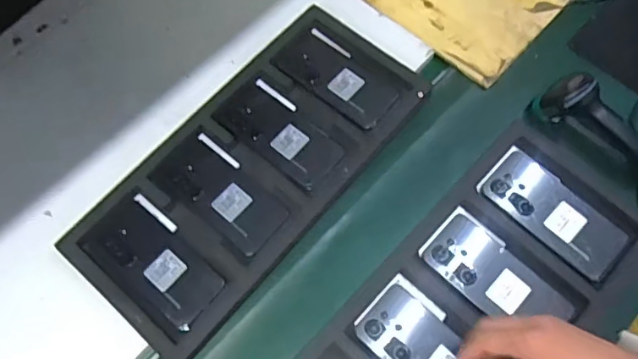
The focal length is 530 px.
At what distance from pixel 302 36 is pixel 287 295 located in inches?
14.68

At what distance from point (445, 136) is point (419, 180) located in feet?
0.25

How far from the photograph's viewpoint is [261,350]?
0.64m

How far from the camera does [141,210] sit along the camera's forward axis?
0.67 m

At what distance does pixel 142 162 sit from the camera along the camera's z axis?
70.7cm

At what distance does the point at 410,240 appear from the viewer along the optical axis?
2.078ft

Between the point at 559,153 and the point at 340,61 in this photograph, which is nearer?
the point at 559,153

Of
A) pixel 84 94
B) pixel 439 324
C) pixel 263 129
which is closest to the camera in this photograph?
pixel 439 324

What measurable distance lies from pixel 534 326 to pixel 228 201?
0.39 metres

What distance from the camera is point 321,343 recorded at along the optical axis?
1.909ft

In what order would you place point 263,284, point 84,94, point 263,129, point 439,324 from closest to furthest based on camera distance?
point 439,324, point 263,284, point 263,129, point 84,94

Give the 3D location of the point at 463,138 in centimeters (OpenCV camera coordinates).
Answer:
(20.4, -5.8, 73.9)

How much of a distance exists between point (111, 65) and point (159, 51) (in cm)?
7.5

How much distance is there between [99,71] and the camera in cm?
80.4

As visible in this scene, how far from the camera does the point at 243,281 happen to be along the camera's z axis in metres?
0.64

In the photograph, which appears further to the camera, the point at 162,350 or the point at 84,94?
the point at 84,94

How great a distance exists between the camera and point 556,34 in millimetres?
793

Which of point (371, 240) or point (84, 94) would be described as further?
point (84, 94)

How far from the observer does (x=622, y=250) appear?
619 millimetres

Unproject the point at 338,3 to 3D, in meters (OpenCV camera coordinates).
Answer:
(0.029, -0.268, 0.806)

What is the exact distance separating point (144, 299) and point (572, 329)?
0.46 meters

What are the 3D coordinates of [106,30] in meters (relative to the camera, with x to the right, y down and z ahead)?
(-0.328, -0.229, 0.816)

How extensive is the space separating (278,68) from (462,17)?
300mm
